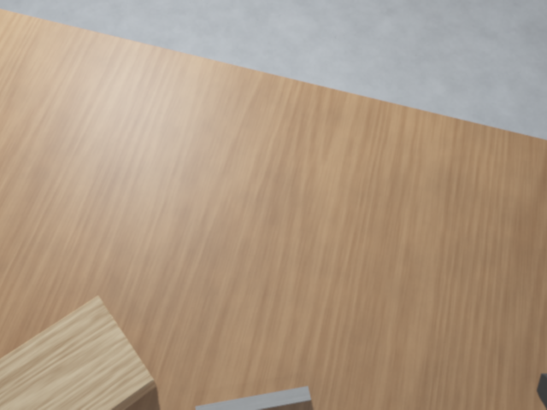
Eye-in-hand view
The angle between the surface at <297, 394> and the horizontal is 0°.
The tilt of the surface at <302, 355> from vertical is 90°.
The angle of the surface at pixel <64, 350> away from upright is 90°.
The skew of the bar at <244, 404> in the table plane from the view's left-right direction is 12°.
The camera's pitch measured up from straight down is 27°.
